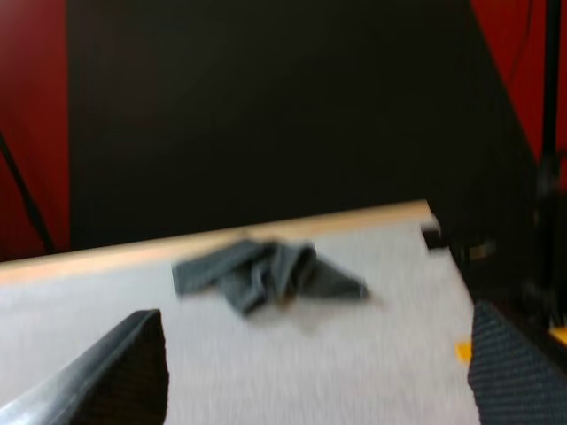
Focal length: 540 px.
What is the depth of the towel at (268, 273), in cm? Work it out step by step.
Physical size ≈ 22.5 cm
Opposite edges: (175, 287), (331, 265)
Size in pixels = sqrt((331 - 175)^2 + (287 - 265)^2) = 158 px
Distance from the camera = focal length * physical size / size in pixels = 540 * 22.5 / 158 = 76.9 cm
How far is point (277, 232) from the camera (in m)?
0.89
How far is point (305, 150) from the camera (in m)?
1.32
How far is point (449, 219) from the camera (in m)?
1.40
